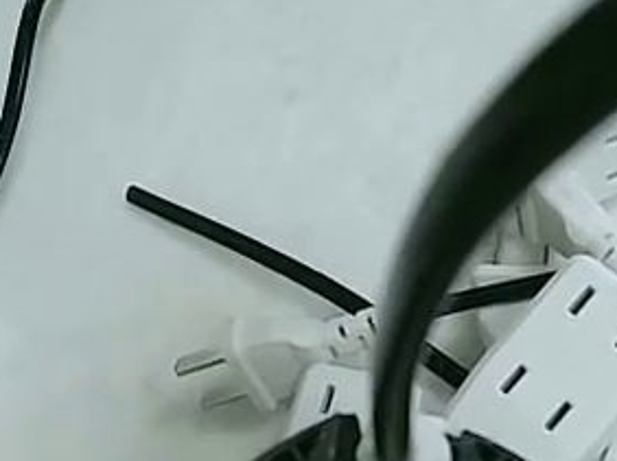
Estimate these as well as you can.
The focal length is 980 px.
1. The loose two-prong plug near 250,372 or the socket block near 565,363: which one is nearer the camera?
socket block
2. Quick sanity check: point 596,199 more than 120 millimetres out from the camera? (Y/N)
Y
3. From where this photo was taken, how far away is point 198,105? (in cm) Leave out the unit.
31.2
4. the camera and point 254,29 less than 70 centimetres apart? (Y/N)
Y
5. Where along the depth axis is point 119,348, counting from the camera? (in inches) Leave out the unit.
10.7
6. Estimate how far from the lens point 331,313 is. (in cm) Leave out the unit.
25.9
